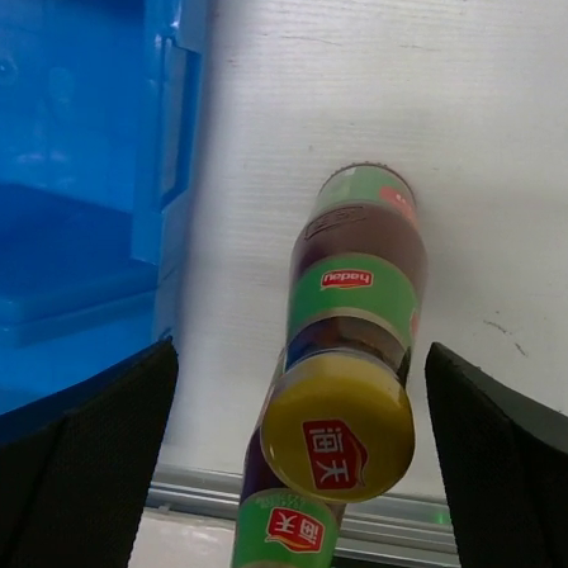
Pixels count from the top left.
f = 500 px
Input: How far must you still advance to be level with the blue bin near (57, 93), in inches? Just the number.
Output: 6.7
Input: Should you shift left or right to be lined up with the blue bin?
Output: left
